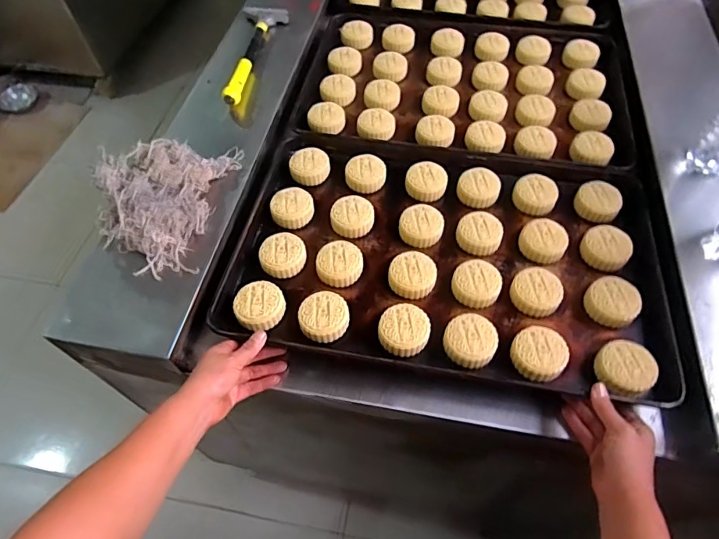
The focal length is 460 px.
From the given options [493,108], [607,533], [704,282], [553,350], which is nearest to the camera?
[607,533]

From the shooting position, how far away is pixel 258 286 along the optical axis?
63.8 centimetres

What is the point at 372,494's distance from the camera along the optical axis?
1273mm

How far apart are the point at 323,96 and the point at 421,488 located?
979 millimetres

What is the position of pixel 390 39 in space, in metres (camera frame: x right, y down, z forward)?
(0.066, -0.490, 0.996)

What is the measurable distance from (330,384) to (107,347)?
29.1cm

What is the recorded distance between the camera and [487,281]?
0.64 meters

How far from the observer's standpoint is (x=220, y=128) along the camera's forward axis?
2.986 feet

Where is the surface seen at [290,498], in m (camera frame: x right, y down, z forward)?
(-0.200, 0.660, 1.336)

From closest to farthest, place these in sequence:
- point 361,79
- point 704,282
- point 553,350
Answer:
point 553,350 → point 704,282 → point 361,79

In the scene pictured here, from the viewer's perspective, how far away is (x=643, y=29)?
97.6 cm

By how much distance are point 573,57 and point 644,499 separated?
2.751ft

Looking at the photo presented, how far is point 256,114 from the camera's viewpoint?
2.763 feet

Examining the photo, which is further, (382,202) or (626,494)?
(382,202)

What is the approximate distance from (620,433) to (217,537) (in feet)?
3.94

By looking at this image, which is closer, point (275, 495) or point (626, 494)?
point (626, 494)

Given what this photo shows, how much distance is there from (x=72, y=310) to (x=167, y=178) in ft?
0.74

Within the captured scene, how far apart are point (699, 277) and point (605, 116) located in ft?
1.08

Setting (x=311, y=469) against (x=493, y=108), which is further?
(x=311, y=469)

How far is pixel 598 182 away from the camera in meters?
0.74

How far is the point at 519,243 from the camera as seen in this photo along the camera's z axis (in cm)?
69.5

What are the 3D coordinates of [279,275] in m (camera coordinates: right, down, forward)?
(-0.115, 0.009, 0.669)

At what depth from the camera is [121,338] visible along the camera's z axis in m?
0.61
